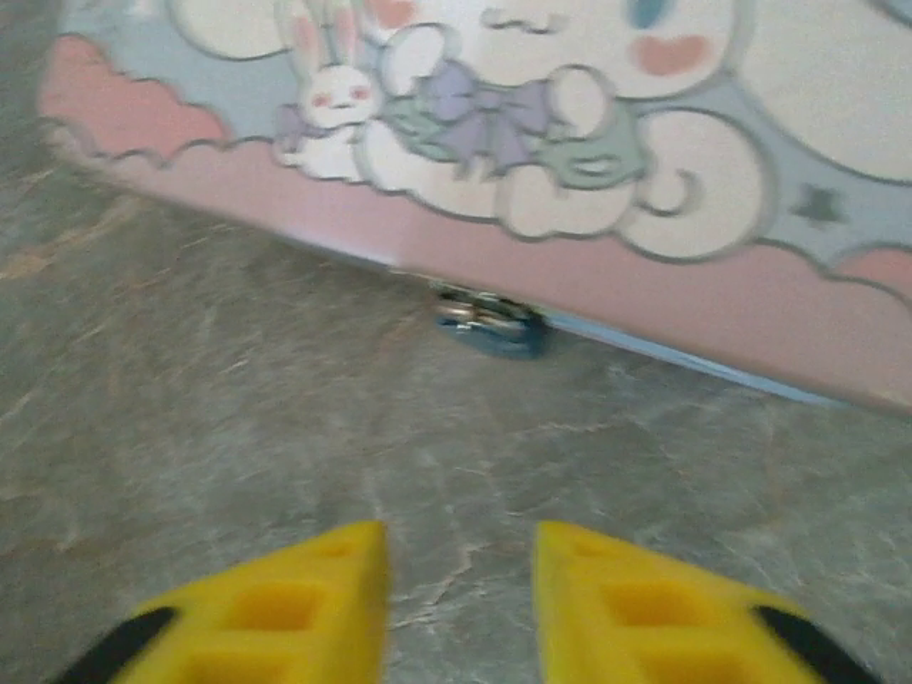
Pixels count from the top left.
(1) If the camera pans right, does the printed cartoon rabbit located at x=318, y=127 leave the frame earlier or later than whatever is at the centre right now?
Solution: Earlier.
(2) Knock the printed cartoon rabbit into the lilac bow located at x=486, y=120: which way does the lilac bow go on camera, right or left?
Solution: Right.
